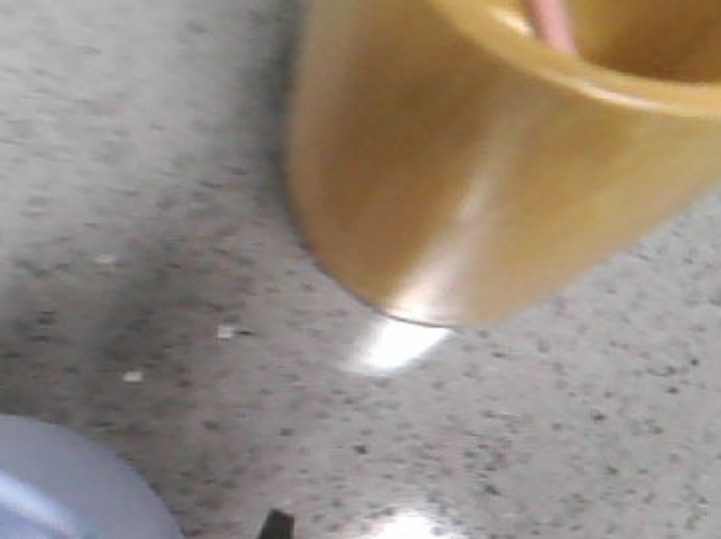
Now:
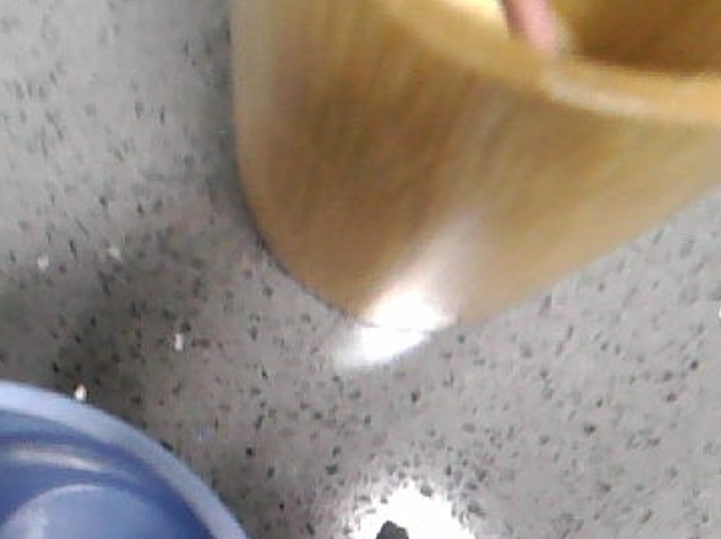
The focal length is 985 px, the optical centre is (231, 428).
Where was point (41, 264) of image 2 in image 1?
[104, 260]
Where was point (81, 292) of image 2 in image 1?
[139, 286]
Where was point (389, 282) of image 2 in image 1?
[420, 278]
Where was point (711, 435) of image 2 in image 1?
[709, 426]
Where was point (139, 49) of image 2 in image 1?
[197, 71]
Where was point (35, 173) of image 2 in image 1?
[101, 180]
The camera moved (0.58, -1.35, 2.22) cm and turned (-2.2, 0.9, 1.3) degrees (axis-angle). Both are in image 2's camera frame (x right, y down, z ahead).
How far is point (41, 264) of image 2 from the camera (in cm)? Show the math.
Same point in image 1: (104, 260)
Lens distortion: small
Without the rotation = (104, 260) rotated by (2.2, -0.9, -1.3) degrees = (83, 224)
Disparity in x = 83 - 41 = 42 px
Pixels from centre = 83 - 231 = -148 px
Depth = (focal length * move right - pixels from centre * move ahead) / disparity = (985 * 0.58 - (-148) * 2.22) / 42 = (571.3 - (-328.56)) / 42 = 899.86 / 42 = 21.4 cm
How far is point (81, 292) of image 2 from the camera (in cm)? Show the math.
Same point in image 1: (139, 286)
Lens distortion: small
Without the rotation = (139, 286) rotated by (2.2, -0.9, -1.3) degrees = (119, 249)
Disparity in y = 249 - 292 = -43 px
Pixels from centre = 249 - 428 = -179 px
Depth = (focal length * move down - pixels from centre * move ahead) / disparity = (985 * (-1.35) - (-179) * 2.22) / (-43) = (-1329.75 - (-397.38)) / (-43) = -932.37 / (-43) = 21.7 cm
